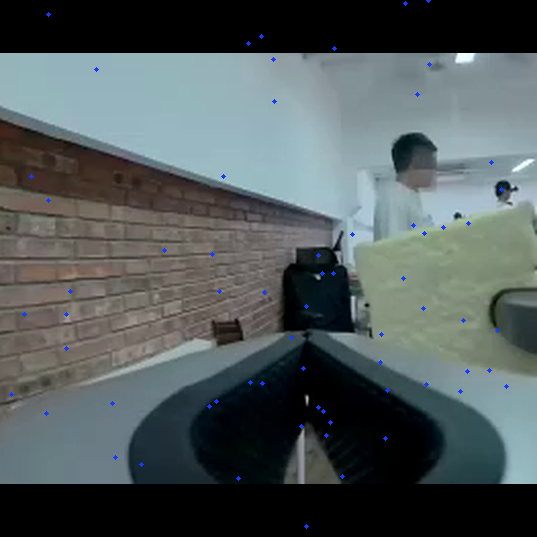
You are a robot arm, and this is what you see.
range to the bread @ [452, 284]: 0.16 m.
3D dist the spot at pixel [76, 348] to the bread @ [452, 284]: 0.96 m.
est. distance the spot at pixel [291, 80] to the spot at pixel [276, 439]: 2.26 m.
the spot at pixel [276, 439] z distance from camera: 0.10 m.
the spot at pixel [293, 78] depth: 1.94 m.
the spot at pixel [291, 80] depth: 1.89 m.
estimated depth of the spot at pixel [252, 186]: 1.47 m.
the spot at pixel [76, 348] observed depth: 0.83 m.
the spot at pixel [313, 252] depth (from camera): 2.29 m.
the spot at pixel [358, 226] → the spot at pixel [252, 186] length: 2.83 m.
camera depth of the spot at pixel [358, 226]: 3.98 m.
